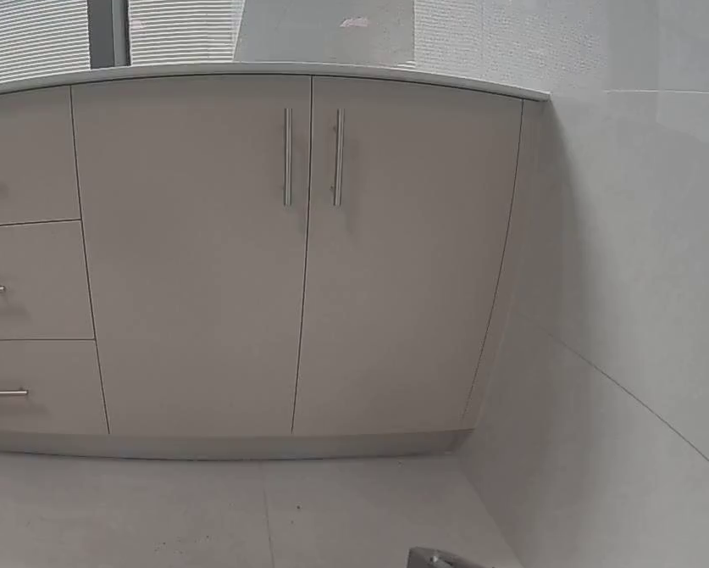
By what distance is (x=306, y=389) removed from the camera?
82.6 cm

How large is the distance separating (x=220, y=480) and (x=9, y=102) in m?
0.826

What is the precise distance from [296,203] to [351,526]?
0.605m

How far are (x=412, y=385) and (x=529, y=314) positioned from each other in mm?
257

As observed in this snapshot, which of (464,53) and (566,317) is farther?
(464,53)

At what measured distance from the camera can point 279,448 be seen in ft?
3.023

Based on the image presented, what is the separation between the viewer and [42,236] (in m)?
0.597

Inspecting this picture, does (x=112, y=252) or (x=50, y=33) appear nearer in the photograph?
(x=112, y=252)

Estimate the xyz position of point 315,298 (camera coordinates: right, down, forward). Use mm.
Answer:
(-66, 25, 771)

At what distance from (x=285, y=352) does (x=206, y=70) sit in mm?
490

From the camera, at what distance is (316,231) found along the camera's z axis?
735mm

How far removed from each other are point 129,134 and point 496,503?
0.970 m

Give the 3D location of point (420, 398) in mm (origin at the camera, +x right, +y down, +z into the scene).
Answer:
(140, 226, 904)

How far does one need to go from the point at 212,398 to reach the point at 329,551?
361 millimetres

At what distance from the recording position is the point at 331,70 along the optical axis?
674mm

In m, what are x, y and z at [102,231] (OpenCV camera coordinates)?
(-0.398, -0.096, 0.629)

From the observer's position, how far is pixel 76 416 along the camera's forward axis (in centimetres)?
71.0

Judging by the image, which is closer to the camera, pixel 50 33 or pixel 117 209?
pixel 117 209

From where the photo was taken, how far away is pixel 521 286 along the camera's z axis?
0.859 metres

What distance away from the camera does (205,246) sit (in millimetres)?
689

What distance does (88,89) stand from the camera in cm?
56.0
